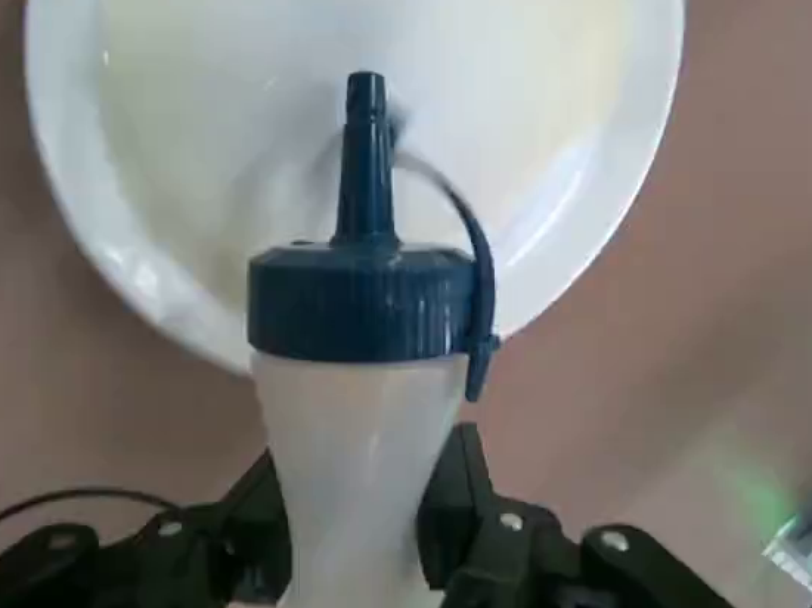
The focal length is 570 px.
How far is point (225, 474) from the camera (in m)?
0.22
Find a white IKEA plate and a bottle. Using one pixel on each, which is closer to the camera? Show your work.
White IKEA plate: at (164, 59), depth ≈ 14.1 cm
Bottle: at (371, 338), depth ≈ 10.2 cm
Compare the depths: 10.2 < 14.1
Answer: bottle
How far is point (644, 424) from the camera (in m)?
0.32
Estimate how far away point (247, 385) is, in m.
0.20
